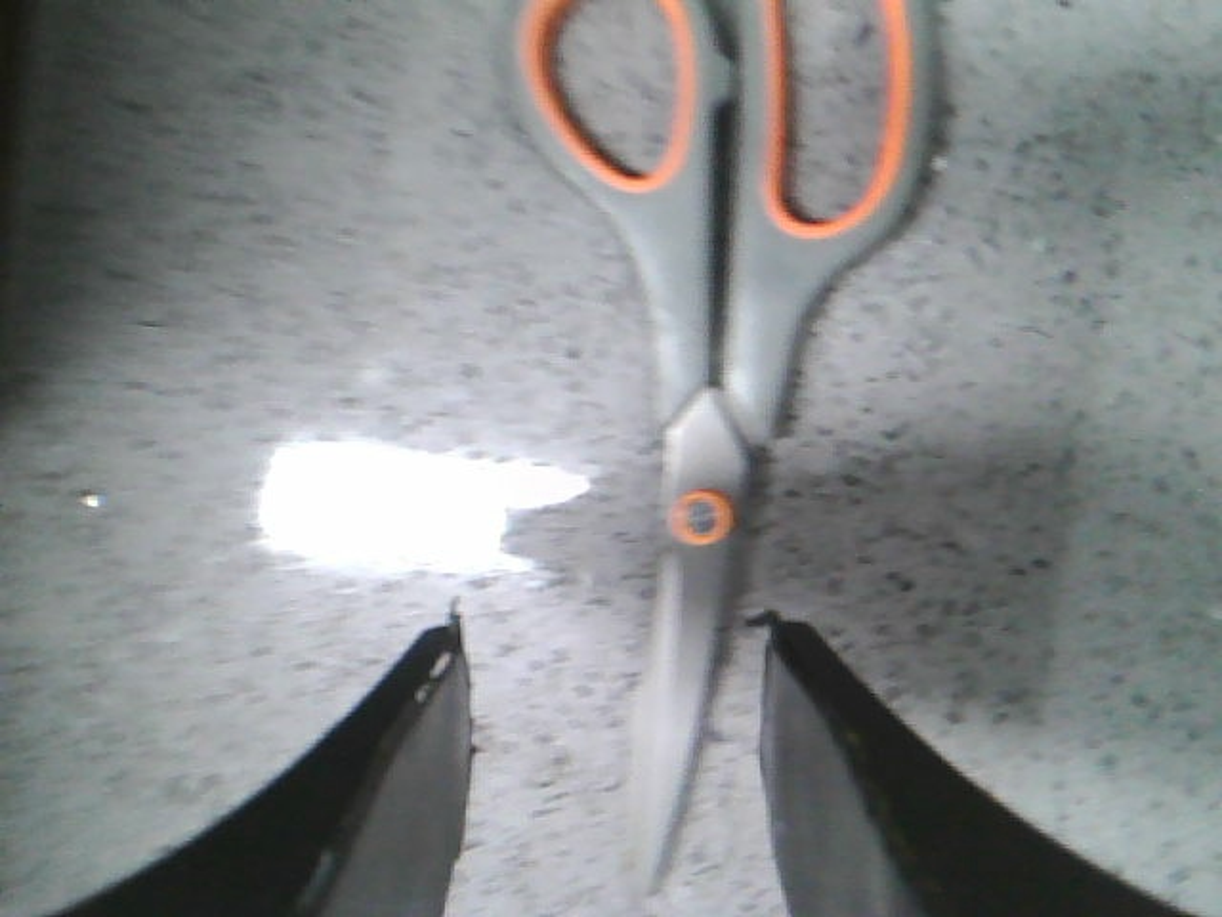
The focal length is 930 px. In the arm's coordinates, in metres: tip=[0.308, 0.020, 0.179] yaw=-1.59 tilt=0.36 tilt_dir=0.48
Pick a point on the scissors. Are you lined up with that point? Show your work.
Scissors: pixel (778, 262)
Spot straight below the gripper: (681, 585)
Error right in the picture ≈ 0.020 m
Error up in the picture ≈ 0.061 m
Picture right, in the arm's axes = (cos(yaw), sin(yaw)) = (cos(-1.59), sin(-1.59)) = (-0.019, -1.000)
Picture up, in the arm's axes = (-sin(yaw), cos(yaw)) = (1.000, -0.019)
Move = error right × picture right + error up × picture up = 0.020 × (-0.019, -1.000) + 0.061 × (1.000, -0.019) = (0.061, -0.021) m
New position = tip + move = (0.308, 0.020) + (0.061, -0.021) = (0.369, -0.001) m
Length of the move = √(0.061² + (-0.021)²) = 0.065 m
Lined up (within 0.02 m)? 0.065 ≥ 0.02, so no
